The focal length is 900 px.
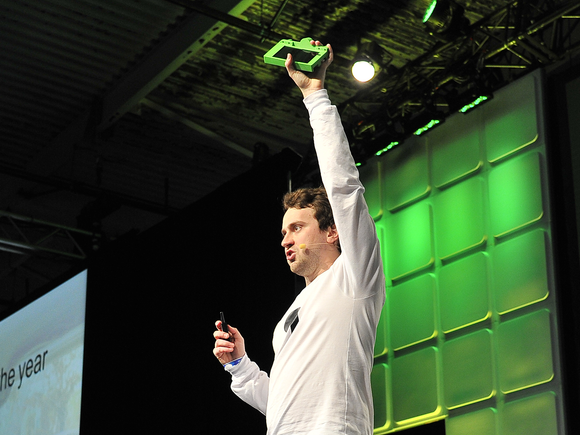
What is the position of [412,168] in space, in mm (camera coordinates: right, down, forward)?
(870, -347, 6344)

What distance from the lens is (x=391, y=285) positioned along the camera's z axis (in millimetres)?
6330

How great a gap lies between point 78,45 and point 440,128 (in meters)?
2.59

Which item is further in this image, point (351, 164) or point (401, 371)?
point (401, 371)

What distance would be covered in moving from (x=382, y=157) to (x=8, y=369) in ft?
10.3

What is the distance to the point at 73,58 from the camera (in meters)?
6.49

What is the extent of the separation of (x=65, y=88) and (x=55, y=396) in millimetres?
2299

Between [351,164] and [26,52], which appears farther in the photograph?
[26,52]

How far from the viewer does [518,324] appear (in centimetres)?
527

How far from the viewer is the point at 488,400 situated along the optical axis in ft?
17.7

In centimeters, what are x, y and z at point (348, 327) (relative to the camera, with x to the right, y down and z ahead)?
(13, 24, 200)

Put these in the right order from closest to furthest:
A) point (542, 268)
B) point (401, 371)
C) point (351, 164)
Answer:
point (351, 164) → point (542, 268) → point (401, 371)

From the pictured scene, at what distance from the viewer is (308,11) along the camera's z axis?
5.96 metres

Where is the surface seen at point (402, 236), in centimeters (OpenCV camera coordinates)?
(79, 13, 628)

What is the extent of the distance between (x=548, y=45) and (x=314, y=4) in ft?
5.07

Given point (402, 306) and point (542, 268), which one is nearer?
point (542, 268)

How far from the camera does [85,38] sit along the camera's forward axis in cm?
627

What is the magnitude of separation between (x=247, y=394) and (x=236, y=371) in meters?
0.07

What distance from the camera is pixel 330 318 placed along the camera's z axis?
6.54 feet

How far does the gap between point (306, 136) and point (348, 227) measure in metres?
5.63

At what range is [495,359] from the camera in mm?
5400

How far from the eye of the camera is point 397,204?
21.0 feet

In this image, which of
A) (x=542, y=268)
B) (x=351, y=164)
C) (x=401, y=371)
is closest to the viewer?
(x=351, y=164)
